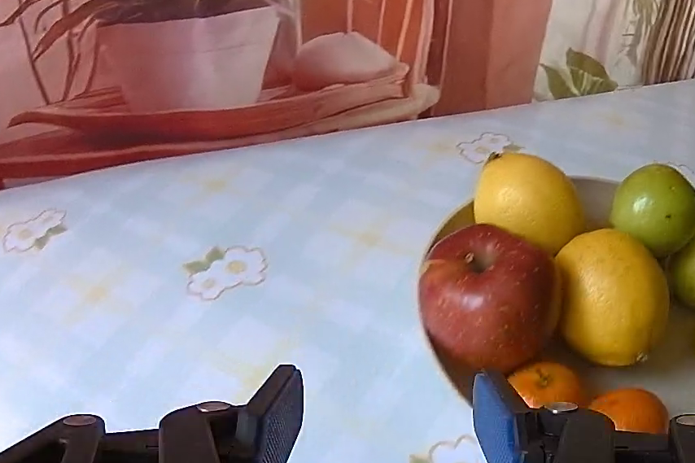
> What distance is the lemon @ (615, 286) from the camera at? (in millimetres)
approx. 246 mm
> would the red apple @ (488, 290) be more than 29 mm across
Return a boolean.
true
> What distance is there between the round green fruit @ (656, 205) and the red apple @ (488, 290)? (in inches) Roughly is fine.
approx. 4 in
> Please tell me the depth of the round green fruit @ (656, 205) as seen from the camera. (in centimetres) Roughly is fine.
approx. 27 cm
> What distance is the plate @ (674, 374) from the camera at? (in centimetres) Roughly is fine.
approx. 27 cm
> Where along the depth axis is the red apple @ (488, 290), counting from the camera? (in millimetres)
approx. 236 mm
